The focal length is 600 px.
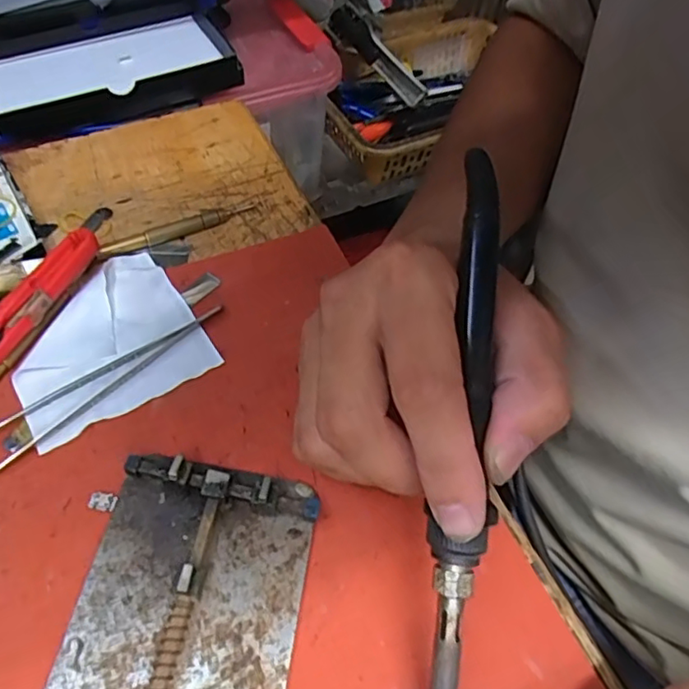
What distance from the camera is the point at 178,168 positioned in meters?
0.366

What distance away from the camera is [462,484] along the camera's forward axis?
0.613ft

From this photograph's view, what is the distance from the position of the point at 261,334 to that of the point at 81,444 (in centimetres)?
9.7

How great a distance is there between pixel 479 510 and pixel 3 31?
458 mm

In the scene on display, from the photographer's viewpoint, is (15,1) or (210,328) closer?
(210,328)

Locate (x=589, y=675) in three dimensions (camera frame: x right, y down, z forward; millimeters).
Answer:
(83, 114, 223)

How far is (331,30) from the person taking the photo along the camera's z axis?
0.599 metres

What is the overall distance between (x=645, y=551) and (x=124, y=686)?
25.3 cm

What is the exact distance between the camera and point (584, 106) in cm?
31.6

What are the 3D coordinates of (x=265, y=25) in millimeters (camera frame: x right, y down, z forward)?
(-73, -294, 534)

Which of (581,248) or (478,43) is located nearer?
(581,248)

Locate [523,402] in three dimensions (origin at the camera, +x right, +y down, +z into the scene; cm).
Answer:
(5.8, 1.9, 20.6)

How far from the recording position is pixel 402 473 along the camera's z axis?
203mm

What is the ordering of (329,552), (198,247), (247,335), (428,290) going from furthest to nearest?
1. (198,247)
2. (247,335)
3. (329,552)
4. (428,290)

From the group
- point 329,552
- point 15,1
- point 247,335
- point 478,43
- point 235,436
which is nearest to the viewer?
point 329,552

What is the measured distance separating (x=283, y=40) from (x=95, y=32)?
16.0 cm

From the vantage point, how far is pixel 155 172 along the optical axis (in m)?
0.362

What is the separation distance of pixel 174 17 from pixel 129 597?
43.8cm

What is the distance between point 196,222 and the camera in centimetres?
33.3

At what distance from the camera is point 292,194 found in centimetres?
35.9

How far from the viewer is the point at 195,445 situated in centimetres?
25.9

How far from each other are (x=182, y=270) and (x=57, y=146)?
145 mm
